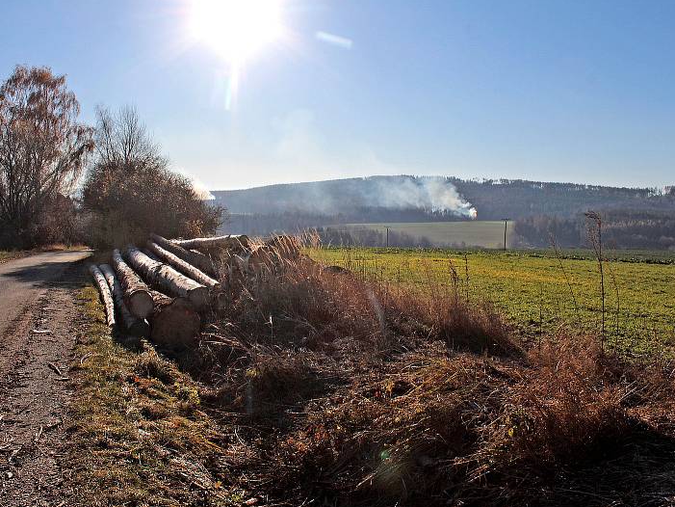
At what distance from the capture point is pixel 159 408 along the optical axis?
516cm

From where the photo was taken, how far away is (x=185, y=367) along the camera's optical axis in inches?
270

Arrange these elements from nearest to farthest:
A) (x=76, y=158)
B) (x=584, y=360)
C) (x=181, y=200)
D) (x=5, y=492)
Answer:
(x=5, y=492) → (x=584, y=360) → (x=181, y=200) → (x=76, y=158)

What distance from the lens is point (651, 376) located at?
5.23 m

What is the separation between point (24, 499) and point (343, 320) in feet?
16.0

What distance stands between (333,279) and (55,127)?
32426 millimetres

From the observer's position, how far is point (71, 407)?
487 centimetres

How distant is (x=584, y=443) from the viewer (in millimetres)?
3756

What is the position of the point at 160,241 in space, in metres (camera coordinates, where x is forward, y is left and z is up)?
(18.94, 6.25, 0.42)

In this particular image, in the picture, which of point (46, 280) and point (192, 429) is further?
point (46, 280)

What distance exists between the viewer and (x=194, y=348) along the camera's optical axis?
7532 millimetres

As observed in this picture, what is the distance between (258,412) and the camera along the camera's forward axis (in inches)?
214

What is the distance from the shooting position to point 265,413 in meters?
5.44

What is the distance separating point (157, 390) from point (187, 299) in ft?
9.50

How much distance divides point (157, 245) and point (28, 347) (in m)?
11.9

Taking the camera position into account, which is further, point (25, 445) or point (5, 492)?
point (25, 445)

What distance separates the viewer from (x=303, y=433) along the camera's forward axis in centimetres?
482

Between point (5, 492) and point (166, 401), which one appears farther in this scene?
point (166, 401)

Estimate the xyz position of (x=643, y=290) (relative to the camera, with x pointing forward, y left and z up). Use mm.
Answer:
(16622, -9258, -1124)

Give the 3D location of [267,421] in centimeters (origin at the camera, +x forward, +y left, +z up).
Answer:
(527, 69, -164)

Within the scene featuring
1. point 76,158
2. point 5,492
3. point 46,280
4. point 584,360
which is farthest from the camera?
point 76,158

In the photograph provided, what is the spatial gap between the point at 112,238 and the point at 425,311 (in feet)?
55.3

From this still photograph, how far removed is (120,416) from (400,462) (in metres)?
2.49
